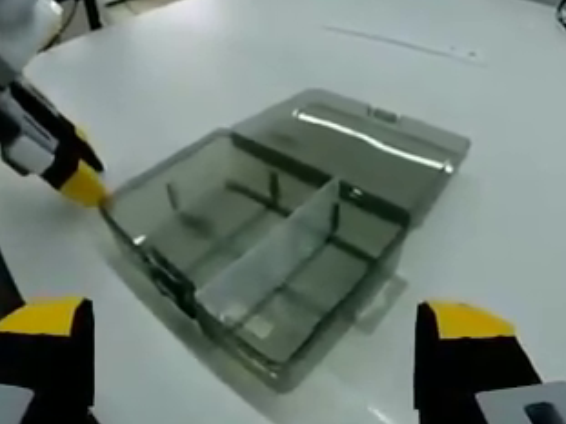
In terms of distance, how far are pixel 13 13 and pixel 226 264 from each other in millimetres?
214

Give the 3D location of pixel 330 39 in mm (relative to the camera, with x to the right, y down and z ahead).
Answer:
(78, -267, 556)

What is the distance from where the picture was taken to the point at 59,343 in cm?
7.7

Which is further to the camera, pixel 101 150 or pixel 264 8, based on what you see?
pixel 264 8

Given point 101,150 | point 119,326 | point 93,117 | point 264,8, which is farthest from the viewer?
point 264,8

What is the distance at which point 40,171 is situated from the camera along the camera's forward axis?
0.748ft

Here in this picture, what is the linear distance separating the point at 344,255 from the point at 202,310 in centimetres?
10.7

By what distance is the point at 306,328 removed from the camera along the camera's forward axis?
216mm

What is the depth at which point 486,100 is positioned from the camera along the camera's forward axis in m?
0.39

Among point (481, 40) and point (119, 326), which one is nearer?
point (119, 326)

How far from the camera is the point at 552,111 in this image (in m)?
0.36

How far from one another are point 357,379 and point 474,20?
700 millimetres

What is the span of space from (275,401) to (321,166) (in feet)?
0.54

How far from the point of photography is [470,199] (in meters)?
0.28

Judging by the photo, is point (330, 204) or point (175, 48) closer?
point (330, 204)

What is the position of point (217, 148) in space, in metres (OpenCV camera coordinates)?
(-0.050, -0.048, 0.289)

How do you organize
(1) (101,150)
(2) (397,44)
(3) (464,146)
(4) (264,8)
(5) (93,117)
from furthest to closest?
(4) (264,8), (2) (397,44), (5) (93,117), (1) (101,150), (3) (464,146)

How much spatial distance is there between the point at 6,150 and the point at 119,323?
137 mm

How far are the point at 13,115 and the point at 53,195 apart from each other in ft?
0.39

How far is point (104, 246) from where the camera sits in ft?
0.88

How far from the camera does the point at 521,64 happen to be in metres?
0.46

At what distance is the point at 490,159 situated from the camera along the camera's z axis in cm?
31.4

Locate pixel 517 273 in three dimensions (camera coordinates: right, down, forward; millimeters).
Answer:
(158, 49, 225)
